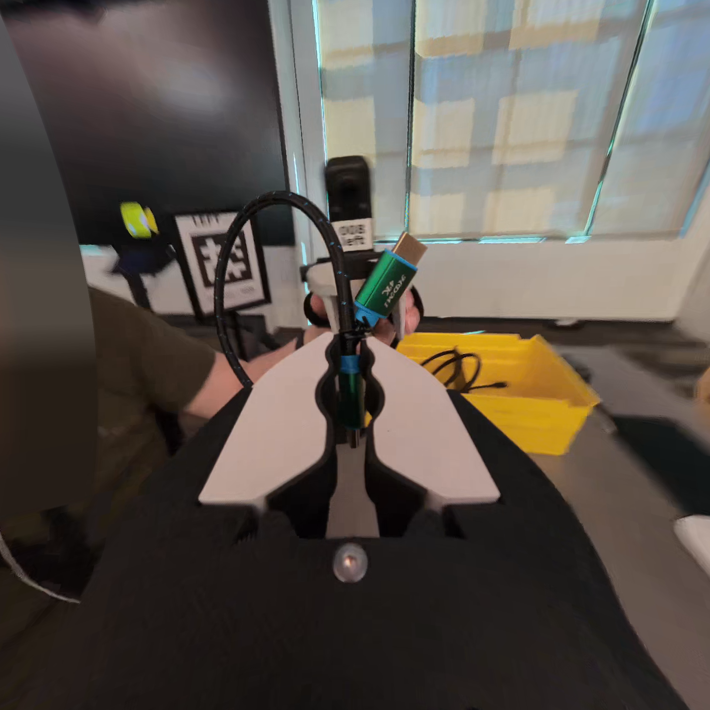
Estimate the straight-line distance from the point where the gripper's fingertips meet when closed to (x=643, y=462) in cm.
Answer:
50.4

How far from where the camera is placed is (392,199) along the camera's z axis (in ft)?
8.557

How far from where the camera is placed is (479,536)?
2.26 inches

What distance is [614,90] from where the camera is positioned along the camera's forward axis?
2.154 metres

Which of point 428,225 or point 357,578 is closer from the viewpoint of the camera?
point 357,578

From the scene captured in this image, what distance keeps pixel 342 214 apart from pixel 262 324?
61.82 inches

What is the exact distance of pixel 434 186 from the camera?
252.6cm

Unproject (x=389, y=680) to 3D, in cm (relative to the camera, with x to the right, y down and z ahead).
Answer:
(0.5, 4.2, 3.9)

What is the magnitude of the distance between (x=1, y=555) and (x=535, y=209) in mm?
3229

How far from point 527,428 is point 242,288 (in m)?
0.851

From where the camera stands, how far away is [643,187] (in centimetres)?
237.6

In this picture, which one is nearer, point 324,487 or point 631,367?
point 324,487

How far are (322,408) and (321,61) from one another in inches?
123.93

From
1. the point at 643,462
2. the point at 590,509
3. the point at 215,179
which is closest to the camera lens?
the point at 590,509

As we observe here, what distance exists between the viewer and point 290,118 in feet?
7.446

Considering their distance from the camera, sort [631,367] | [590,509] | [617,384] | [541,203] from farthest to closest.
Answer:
1. [541,203]
2. [631,367]
3. [617,384]
4. [590,509]

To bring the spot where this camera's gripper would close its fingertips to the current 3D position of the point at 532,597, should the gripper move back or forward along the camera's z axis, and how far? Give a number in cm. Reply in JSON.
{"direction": "back", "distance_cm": 9.9}

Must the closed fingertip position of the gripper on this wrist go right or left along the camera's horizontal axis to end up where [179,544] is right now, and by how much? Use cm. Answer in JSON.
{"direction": "left", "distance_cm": 3.2}

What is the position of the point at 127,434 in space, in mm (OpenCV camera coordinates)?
(-271, 95, 355)

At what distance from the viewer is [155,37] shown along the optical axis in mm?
1133

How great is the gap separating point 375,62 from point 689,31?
6.866ft

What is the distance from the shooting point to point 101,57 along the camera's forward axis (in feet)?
3.865

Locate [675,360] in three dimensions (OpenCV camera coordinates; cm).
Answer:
(232.1, 3.9, 215.5)

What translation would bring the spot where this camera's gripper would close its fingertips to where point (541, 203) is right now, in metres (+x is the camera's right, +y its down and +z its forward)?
(1.564, -1.258, 2.350)

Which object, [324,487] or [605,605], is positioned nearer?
[605,605]

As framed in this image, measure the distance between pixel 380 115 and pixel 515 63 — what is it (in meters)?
1.000

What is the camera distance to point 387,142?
2.437m
